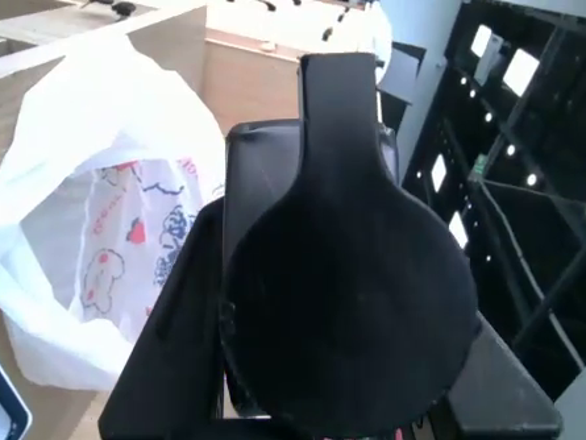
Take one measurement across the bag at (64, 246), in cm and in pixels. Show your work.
Real size ≈ 26.6 cm
Edges: (11, 342), (164, 71)
Size in pixels = √((164 - 11)² + (342 - 71)²) = 311 px
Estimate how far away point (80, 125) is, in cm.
29.5
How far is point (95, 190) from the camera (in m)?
0.464
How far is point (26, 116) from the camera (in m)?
0.309
